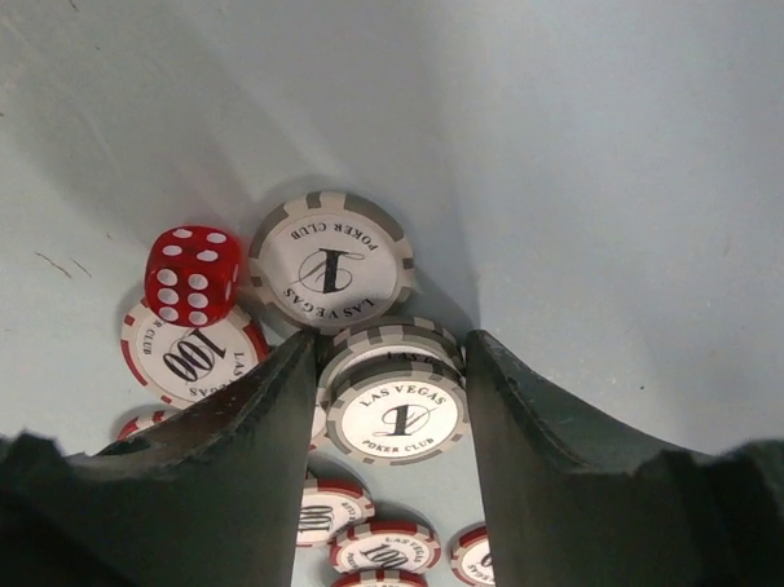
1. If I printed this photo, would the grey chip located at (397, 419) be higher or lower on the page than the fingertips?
lower
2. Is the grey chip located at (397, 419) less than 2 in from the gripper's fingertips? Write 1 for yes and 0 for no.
1
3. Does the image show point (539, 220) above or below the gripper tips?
above
